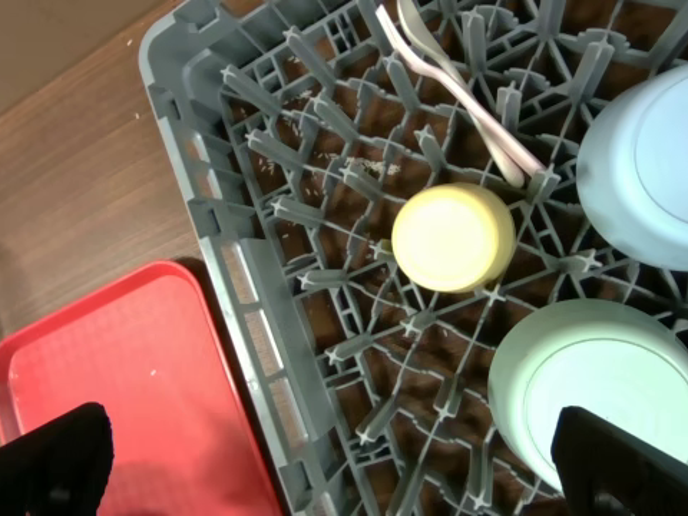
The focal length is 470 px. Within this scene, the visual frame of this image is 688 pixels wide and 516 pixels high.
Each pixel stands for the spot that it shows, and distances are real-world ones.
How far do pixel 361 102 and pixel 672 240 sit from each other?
23.4 cm

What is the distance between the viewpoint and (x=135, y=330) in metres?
0.45

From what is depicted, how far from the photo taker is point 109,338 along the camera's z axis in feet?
1.51

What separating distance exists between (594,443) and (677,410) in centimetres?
20.0

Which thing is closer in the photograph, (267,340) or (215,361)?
(267,340)

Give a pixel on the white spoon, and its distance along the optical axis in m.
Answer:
[453, 79], 0.297 m

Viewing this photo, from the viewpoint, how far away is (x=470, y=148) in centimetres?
35.2

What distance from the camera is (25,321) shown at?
0.50 metres

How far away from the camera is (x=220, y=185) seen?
35.9 centimetres

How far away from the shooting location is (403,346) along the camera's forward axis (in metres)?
0.36

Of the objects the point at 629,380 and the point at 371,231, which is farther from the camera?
the point at 371,231

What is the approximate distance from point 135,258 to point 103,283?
4.7 cm

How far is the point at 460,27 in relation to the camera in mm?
354

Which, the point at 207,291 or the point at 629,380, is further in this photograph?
the point at 207,291

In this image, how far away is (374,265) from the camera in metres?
0.36

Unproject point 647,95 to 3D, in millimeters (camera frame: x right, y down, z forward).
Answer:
(158, -85, 244)

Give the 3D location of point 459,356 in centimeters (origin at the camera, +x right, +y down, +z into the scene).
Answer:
(8.7, 7.4, 35.3)

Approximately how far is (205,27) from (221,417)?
0.33 meters
